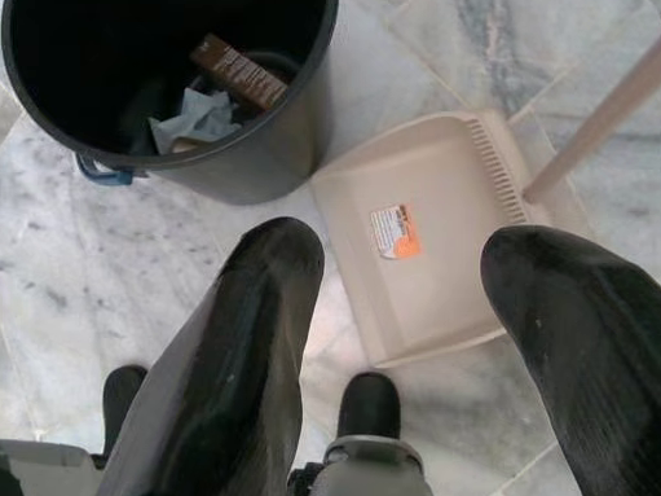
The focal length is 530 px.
Prompt: Give the depth of point x=263, y=122 relative to the camera. Answer in centimetres.
Response: 38.7 cm

Prompt: How far does the beige dustpan located at x=432, y=233 lie from the point of view of this shot? Answer in centimetres.
Response: 65.0 cm

Prompt: How distant is point x=263, y=122 from the beige dustpan located at x=432, y=233? Answer in centimetres.
Response: 32.7 cm

Prompt: What's the range from the camera to point x=276, y=45? Answer in centimetres.
Response: 65.1 cm

Prompt: what depth is point x=18, y=487 at
Answer in centimetres.
Response: 34.7 cm

Prompt: Q: distance between point x=365, y=284 and point x=410, y=372? Answer in centimetres.
Response: 11.9 cm

